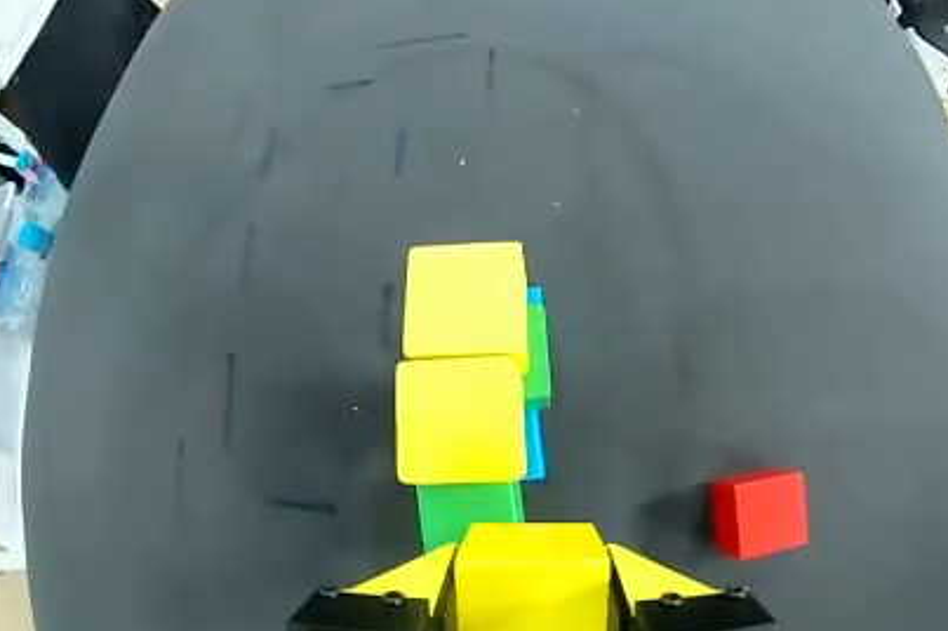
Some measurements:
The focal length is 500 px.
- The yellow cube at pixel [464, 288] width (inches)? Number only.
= 1.2
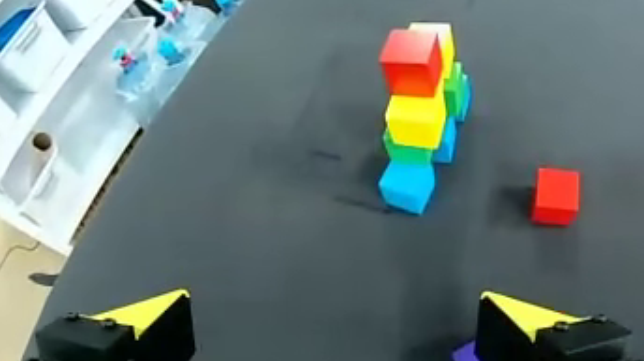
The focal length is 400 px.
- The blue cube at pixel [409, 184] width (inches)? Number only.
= 1.6
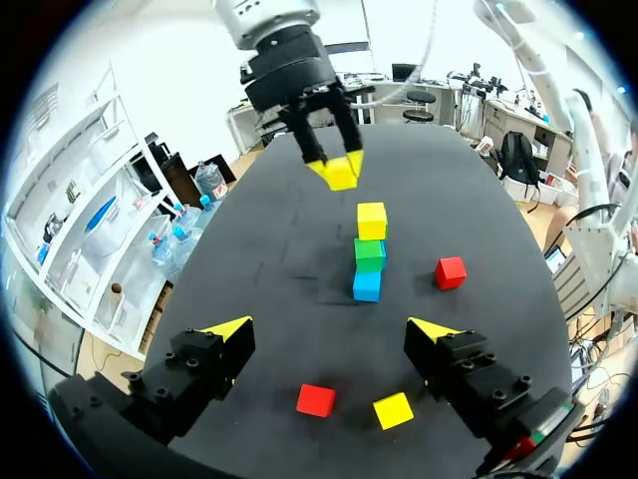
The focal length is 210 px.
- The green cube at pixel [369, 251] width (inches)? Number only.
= 1.2
